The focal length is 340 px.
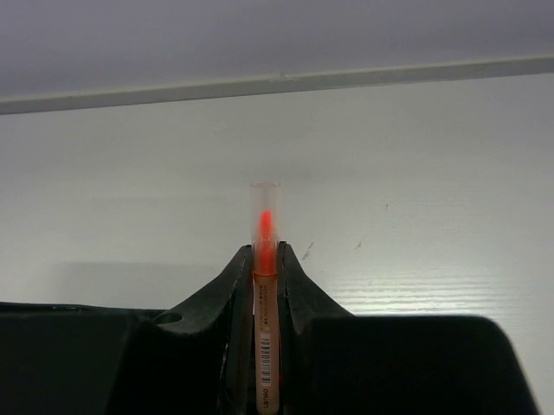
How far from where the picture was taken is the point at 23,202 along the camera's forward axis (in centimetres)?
36.5

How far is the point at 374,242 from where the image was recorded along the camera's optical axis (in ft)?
0.938

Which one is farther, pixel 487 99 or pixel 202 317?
pixel 487 99

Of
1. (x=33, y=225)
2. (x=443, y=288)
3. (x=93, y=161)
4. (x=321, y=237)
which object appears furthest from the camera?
(x=93, y=161)

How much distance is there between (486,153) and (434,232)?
97 millimetres

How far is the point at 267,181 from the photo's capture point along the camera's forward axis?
331mm

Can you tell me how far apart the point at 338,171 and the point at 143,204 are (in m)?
0.194

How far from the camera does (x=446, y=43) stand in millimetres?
364

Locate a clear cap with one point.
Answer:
[266,217]

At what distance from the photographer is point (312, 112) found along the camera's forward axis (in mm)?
364

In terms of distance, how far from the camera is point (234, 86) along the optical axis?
0.411m

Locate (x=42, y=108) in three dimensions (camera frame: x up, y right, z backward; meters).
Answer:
(0.134, -0.310, -0.445)

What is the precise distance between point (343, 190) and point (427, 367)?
0.289m

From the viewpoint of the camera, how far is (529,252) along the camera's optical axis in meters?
0.263

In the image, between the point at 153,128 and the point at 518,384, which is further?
the point at 153,128

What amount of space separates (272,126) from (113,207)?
18.2 cm

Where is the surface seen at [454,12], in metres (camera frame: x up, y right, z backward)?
(0.196, 0.175, -0.335)

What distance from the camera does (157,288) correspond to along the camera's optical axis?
0.968 feet
